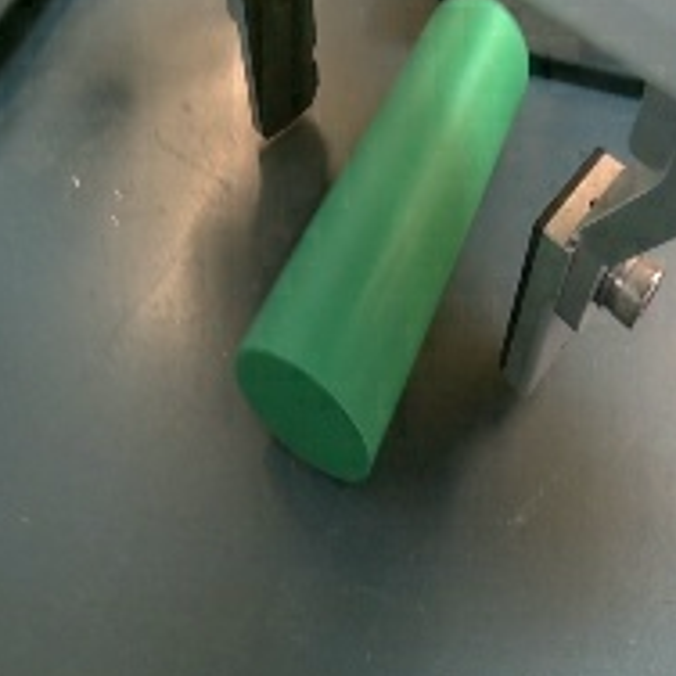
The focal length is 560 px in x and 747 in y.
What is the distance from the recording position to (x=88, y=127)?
174 mm

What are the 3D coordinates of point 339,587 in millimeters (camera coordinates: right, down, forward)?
(0, 39, 117)

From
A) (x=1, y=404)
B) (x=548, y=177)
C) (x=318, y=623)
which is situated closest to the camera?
(x=318, y=623)

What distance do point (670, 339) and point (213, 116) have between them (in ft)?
0.46

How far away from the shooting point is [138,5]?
200 mm

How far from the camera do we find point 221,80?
183 millimetres

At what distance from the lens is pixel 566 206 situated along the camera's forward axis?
99 mm

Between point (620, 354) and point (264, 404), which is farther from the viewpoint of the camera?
point (620, 354)

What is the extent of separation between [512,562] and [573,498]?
0.02m

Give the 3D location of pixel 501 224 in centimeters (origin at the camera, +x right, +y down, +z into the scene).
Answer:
(4.7, -2.4, 15.8)

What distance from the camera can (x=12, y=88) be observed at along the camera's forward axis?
182 mm

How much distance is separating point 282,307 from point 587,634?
79 mm

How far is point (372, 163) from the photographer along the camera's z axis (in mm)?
125

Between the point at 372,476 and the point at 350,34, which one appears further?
the point at 350,34

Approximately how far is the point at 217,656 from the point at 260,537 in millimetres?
19

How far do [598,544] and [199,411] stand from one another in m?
0.09

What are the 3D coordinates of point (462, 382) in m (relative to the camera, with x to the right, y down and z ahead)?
(0.031, 0.008, 0.137)

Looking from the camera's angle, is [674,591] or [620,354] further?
[620,354]

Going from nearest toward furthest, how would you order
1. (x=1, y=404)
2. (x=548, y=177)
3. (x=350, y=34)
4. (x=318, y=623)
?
(x=318, y=623) → (x=1, y=404) → (x=548, y=177) → (x=350, y=34)

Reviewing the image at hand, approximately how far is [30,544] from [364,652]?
2.85 inches

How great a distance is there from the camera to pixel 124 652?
0.11 metres

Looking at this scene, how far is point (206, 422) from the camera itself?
0.13m

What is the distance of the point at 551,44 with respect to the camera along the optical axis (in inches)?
7.14
